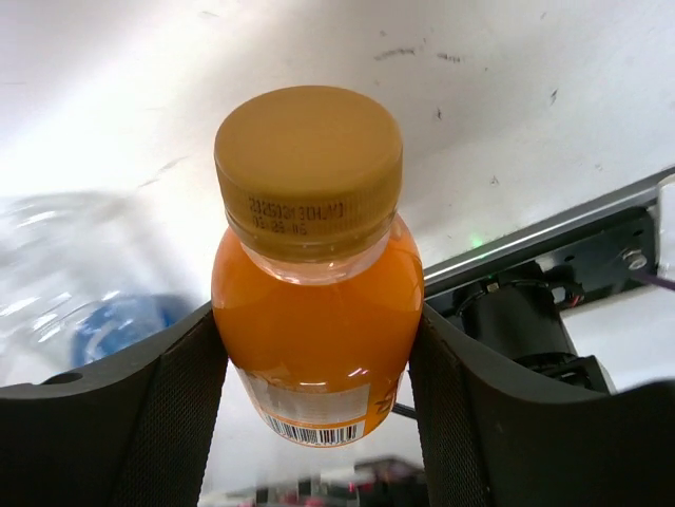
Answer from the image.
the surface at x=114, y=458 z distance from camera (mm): 71
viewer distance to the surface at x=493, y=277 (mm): 275
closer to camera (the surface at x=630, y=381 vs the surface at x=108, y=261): surface at x=108, y=261
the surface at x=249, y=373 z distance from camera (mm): 115
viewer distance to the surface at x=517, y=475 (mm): 62
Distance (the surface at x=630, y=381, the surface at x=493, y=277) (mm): 337
